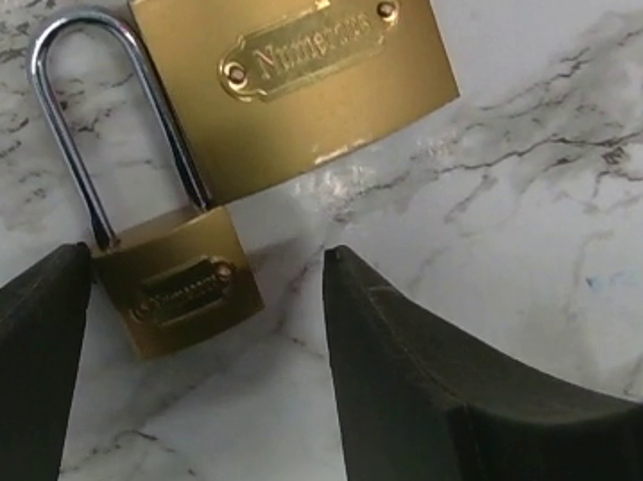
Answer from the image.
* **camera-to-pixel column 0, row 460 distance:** 9.4 cm.
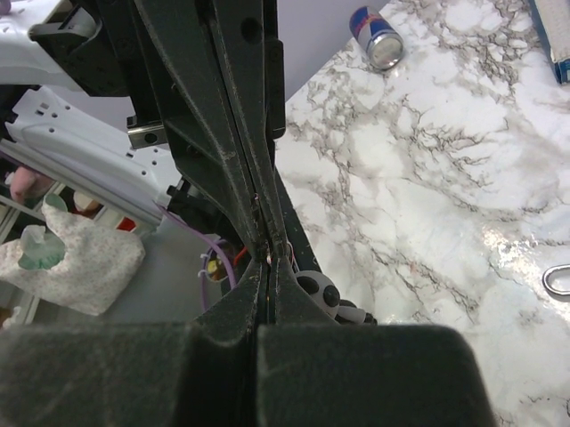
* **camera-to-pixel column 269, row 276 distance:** 11.6 cm.
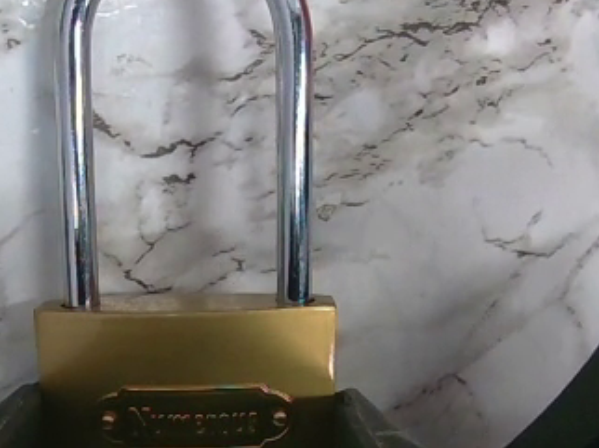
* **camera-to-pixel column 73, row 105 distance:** 13.2 cm.
